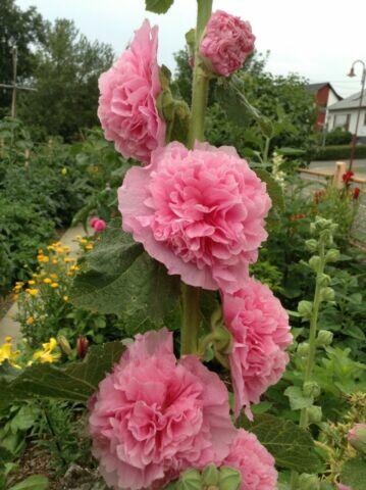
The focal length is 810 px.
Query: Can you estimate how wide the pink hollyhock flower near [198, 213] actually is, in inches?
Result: 4.0 inches.
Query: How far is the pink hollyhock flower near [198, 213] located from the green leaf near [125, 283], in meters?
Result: 0.068 meters.
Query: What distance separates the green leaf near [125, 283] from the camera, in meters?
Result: 0.551 meters.
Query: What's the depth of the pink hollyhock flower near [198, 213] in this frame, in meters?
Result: 0.543 meters.
